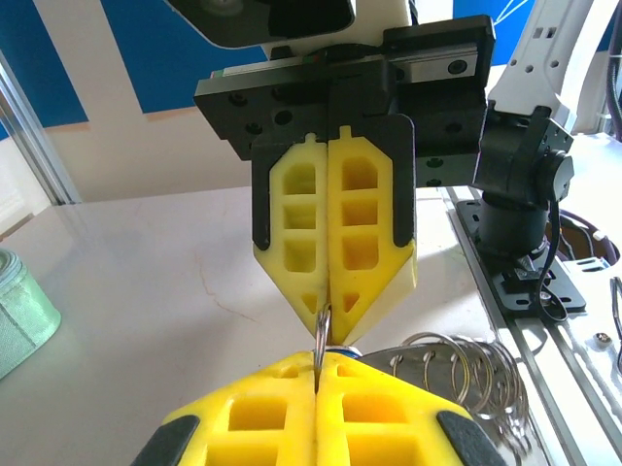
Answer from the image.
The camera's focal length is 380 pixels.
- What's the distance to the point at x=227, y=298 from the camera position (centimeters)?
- 41.9cm, roughly.
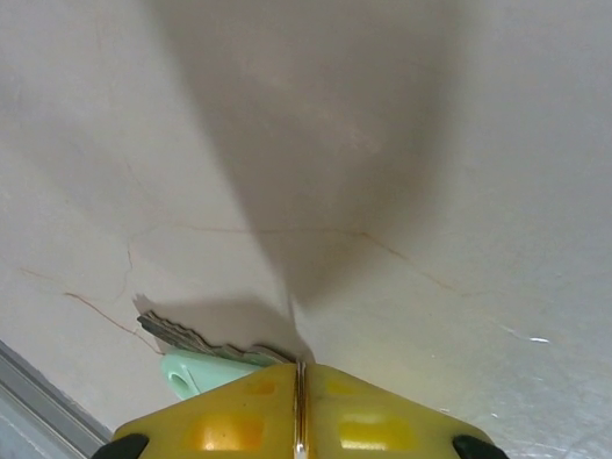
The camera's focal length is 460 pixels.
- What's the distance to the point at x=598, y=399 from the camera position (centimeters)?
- 7.4cm, roughly.
